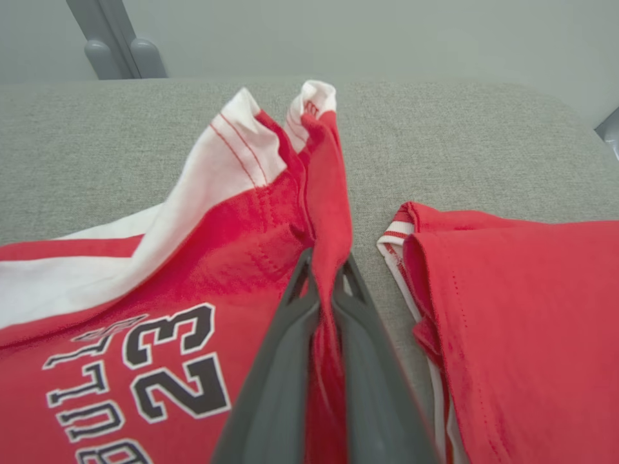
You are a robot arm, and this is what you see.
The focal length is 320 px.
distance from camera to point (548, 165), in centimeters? 24.1 centimeters
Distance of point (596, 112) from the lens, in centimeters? 66.1 centimeters
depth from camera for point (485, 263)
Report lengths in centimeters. 15.3 centimeters
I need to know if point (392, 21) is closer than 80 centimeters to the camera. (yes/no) Yes
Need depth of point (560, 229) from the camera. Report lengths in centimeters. 17.4 centimeters
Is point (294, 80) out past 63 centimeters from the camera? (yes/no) No
